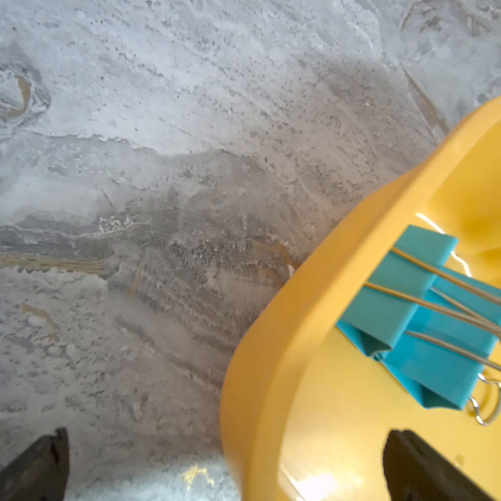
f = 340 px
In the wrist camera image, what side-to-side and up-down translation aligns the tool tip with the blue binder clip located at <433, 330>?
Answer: right 77 mm, up 4 mm
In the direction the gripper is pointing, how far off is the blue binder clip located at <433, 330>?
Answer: approximately 39 mm
